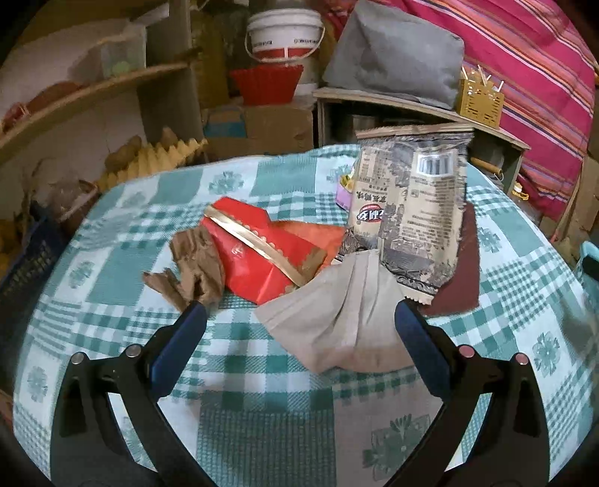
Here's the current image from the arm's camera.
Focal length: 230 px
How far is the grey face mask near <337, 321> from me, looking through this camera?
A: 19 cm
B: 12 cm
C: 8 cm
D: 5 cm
B
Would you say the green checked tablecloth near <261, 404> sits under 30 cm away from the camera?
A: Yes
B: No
A
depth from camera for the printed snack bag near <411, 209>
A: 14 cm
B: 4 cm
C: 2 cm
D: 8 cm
A
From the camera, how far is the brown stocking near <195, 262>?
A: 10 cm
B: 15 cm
B
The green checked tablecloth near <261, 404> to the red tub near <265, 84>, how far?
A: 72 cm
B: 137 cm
A
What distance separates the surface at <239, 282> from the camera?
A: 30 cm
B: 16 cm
B
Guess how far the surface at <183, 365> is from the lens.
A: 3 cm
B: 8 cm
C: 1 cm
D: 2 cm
B
